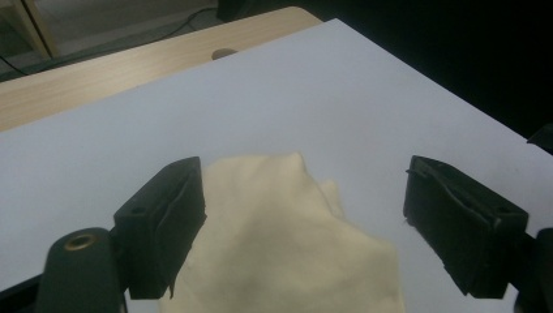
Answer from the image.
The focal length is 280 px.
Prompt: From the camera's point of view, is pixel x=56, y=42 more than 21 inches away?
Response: yep

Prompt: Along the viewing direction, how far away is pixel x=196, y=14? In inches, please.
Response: 63.0 inches

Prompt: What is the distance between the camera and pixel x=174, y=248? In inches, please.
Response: 2.9 inches

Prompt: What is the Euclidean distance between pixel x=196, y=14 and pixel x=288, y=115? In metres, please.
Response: 1.525 metres

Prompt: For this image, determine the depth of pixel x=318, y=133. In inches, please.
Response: 13.9 inches

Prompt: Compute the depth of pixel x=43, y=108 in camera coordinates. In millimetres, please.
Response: 319 millimetres

